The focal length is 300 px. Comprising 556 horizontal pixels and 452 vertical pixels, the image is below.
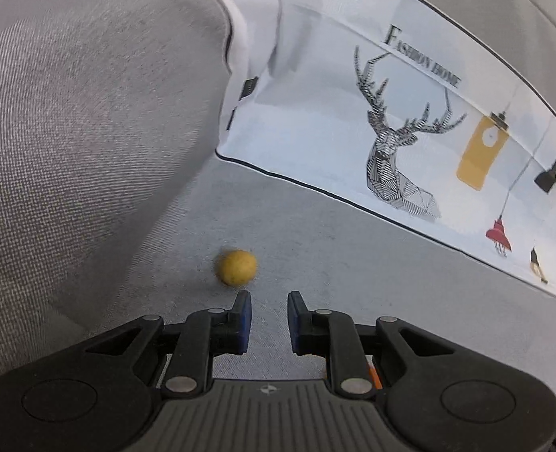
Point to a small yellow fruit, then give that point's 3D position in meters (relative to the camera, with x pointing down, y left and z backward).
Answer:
[236, 268], at (0.031, 0.030, -0.214)

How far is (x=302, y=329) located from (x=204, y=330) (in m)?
0.034

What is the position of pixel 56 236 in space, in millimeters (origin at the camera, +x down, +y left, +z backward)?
(4, 71, -77)

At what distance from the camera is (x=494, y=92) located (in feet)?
1.022

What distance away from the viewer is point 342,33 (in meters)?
0.287

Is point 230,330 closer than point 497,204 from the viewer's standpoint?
Yes

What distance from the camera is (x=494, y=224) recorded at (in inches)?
15.68

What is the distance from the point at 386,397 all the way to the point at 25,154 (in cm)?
12.1

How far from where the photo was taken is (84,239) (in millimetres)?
91

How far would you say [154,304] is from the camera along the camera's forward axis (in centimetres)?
19.6

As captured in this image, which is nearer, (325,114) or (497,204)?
(325,114)

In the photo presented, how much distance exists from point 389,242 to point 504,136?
0.278 m

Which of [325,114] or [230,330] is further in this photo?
[325,114]

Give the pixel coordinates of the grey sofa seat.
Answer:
(340, 263)

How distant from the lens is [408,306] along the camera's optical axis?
0.887ft

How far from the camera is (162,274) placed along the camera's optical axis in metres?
0.209

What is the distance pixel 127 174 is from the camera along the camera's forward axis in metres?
0.116

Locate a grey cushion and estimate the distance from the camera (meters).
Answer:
[71, 130], 0.085 meters

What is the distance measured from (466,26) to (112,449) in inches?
18.54

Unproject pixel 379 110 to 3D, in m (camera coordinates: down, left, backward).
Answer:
(-0.151, -0.133, -0.354)
